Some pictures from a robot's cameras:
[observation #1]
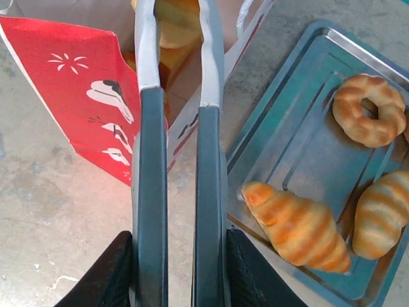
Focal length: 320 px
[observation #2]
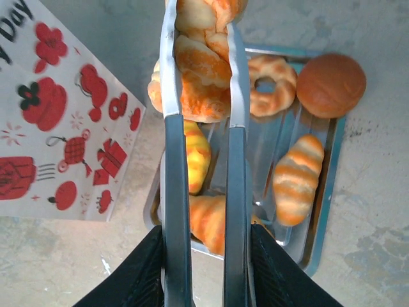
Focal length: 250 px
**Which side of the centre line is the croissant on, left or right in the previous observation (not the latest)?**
right

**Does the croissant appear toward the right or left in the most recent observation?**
right

